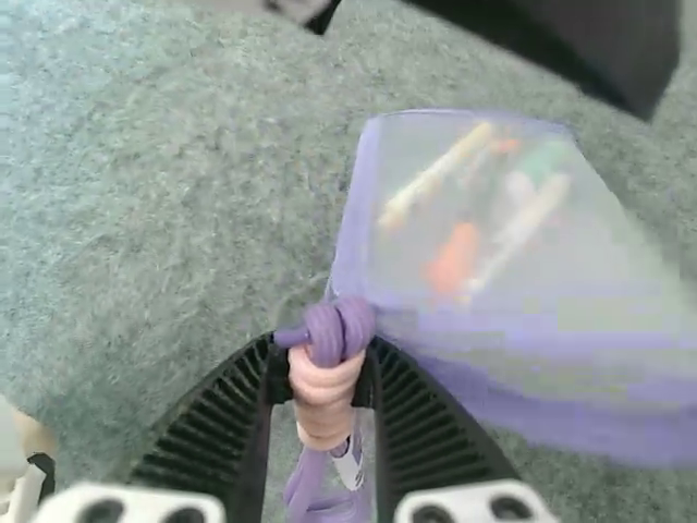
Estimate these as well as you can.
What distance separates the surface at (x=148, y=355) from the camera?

around 26.5 cm

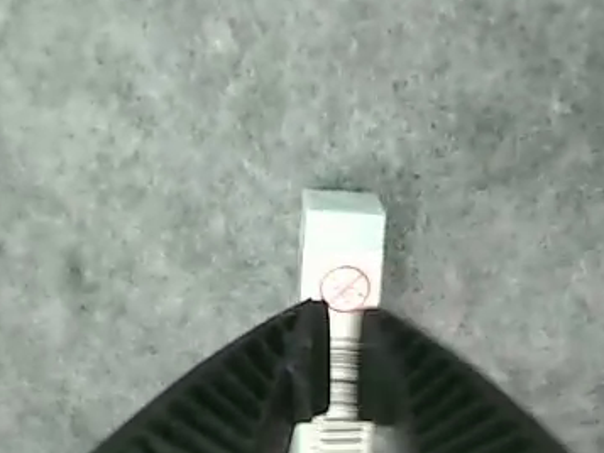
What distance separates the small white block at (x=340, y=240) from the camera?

around 13.8 cm

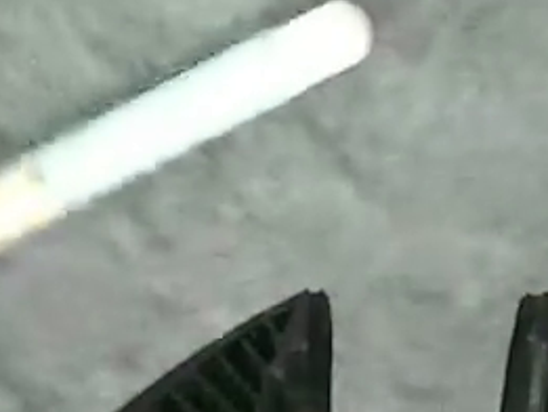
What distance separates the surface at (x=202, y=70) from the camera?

around 16.3 cm

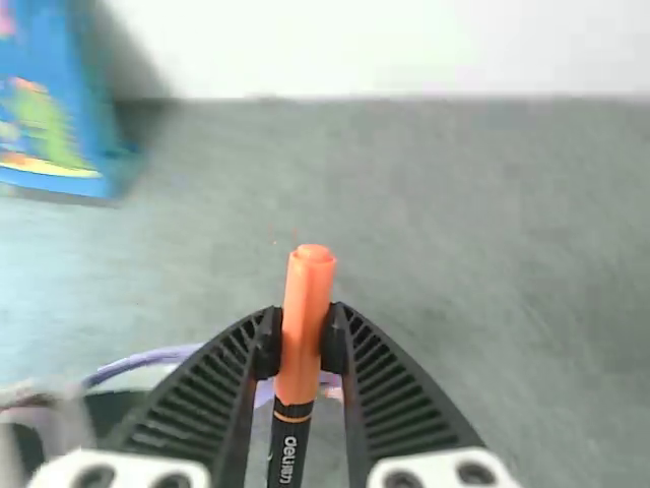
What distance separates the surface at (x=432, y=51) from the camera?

around 44.0 cm

